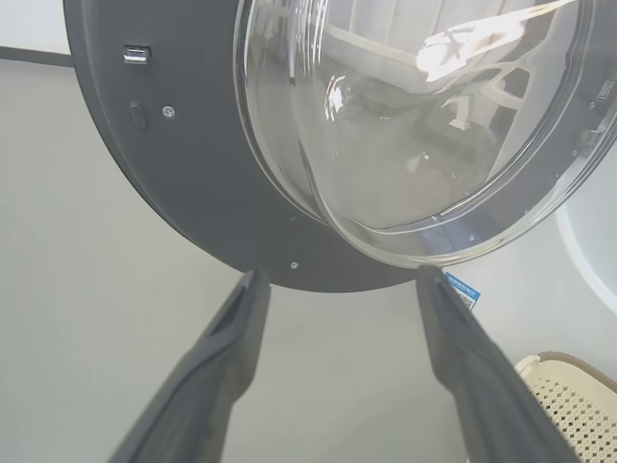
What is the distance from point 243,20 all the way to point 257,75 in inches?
1.15

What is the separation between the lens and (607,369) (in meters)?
0.49

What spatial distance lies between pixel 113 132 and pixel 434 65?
20.0 cm

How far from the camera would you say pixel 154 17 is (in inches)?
7.88

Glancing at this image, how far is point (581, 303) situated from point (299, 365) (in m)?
0.42

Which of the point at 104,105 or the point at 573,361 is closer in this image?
the point at 104,105

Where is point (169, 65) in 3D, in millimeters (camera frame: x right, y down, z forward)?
(-78, -94, 217)

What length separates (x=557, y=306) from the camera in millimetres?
507

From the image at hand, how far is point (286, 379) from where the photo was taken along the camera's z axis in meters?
0.58

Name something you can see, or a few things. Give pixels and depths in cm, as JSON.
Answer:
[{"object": "door", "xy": [183, 133], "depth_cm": 24.3}]

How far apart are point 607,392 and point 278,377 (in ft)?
1.53

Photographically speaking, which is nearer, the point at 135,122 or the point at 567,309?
the point at 135,122

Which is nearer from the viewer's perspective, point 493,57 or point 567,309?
point 493,57

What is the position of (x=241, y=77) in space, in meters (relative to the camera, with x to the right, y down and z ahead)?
(-0.039, -0.089, 0.220)

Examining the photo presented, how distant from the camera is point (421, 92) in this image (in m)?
0.23

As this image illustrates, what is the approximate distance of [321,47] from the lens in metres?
0.20

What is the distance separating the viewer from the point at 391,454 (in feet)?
1.66

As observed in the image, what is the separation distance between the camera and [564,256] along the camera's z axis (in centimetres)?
47.2
